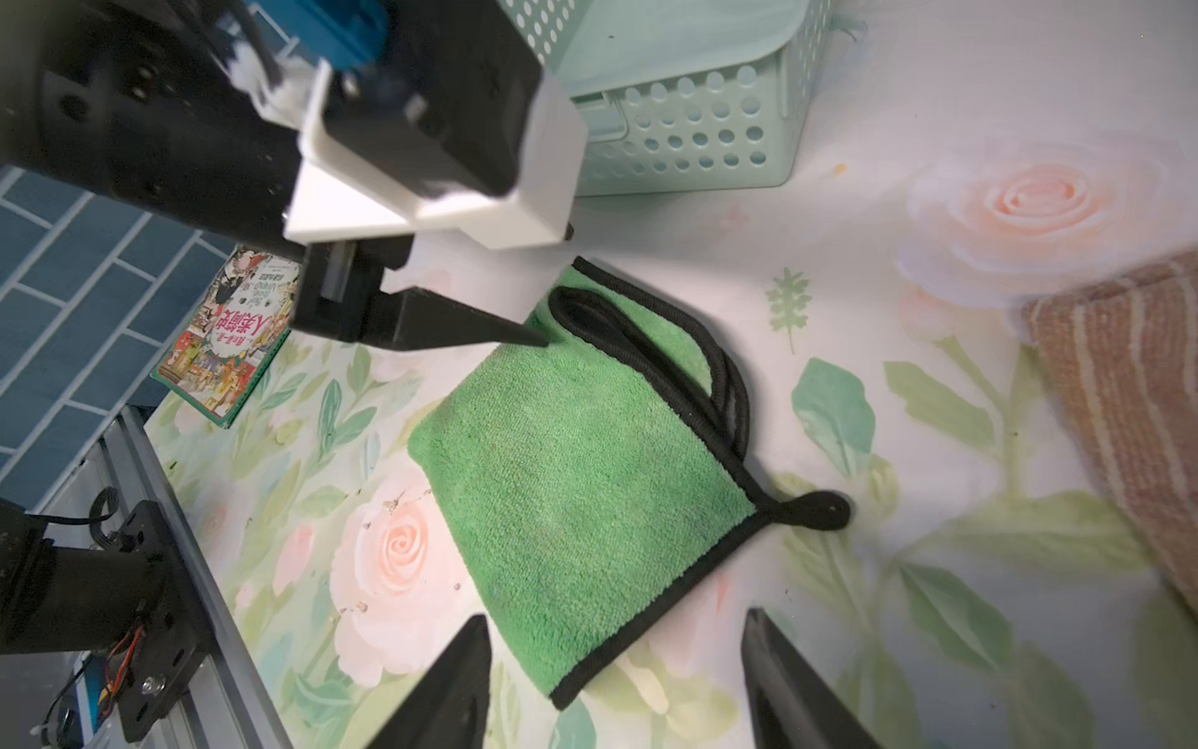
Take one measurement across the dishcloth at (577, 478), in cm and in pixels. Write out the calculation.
Physical size ≈ 15.9 cm
Endpoints: (462, 553), (739, 374)
Size in pixels = √((739 − 462)² + (553 − 374)²) = 330 px
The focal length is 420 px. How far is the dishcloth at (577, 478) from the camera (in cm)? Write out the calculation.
Depth = focal length × physical size / size in pixels = 420 × 15.9 / 330 = 20.2 cm
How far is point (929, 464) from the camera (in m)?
0.169
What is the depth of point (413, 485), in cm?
27.2
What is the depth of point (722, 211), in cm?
25.8
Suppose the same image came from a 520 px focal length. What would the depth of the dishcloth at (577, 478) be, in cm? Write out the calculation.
Depth = focal length × physical size / size in pixels = 520 × 15.9 / 330 = 25.1 cm
